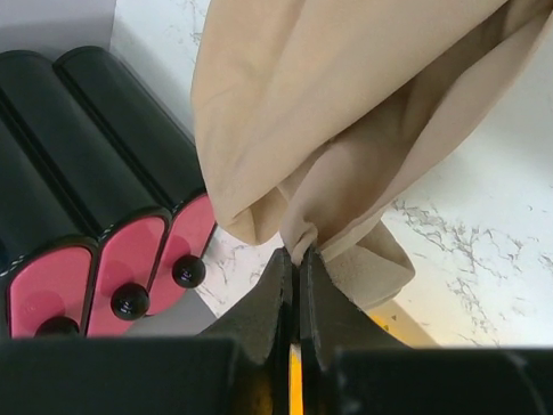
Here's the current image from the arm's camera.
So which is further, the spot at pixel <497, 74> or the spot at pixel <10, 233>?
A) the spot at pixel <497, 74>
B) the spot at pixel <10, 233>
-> B
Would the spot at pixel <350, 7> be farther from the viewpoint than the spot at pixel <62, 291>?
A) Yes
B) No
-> B
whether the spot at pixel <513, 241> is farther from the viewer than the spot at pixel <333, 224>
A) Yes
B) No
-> A
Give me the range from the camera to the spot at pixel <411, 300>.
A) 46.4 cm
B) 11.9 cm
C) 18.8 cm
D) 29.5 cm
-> D
